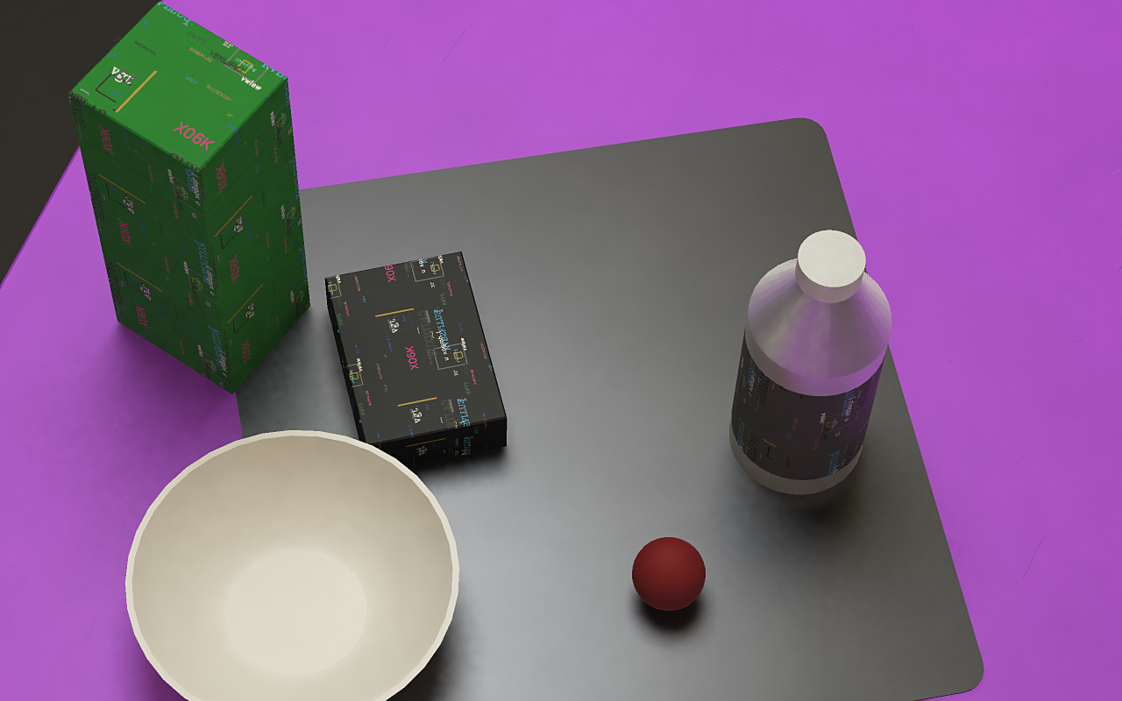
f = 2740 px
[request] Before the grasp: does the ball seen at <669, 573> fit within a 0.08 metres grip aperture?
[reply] Yes
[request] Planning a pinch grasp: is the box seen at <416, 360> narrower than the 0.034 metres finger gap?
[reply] No
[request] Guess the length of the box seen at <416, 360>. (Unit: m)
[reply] Measured along its longest side, the box seen at <416, 360> is about 0.10 metres.
